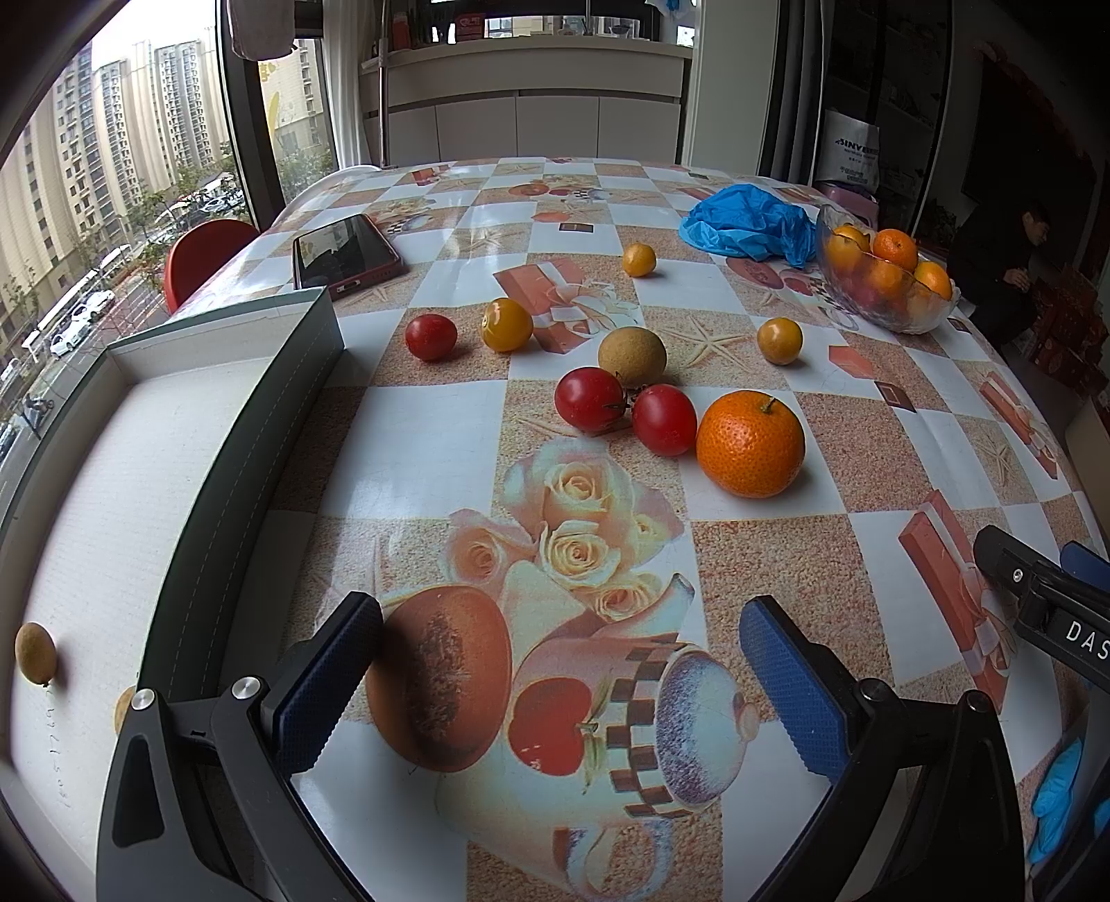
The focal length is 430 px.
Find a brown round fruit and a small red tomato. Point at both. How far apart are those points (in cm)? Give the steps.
Brown round fruit: at (630, 352), depth ≈ 16.0 cm
Small red tomato: at (664, 421), depth ≈ 14.2 cm
Offset in the image plane ≈ 3.1 cm
Depth offset = 16.0 - 14.2 = 1.8 cm
Distance = √(offset in the image plane² + depth offset²) = √(3.1² + 1.8²) = 3.6 cm
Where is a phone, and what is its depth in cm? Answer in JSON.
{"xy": [345, 254], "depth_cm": 25.9}
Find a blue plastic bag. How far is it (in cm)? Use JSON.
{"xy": [741, 220], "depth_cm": 26.3}
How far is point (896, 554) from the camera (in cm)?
12.5
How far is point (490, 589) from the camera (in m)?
0.12
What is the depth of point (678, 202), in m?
0.36
